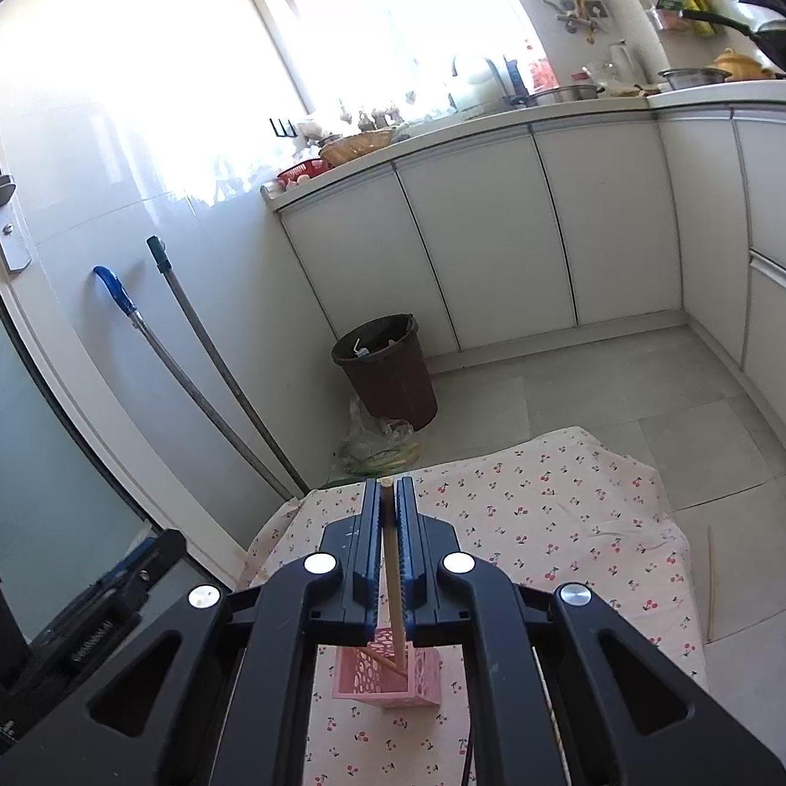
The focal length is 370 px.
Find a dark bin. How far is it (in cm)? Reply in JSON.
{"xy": [390, 378], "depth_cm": 100.9}
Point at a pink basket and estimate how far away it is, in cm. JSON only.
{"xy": [364, 681], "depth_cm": 29.4}
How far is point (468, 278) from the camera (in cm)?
107.1
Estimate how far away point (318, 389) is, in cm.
112.9
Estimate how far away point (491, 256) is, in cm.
101.4
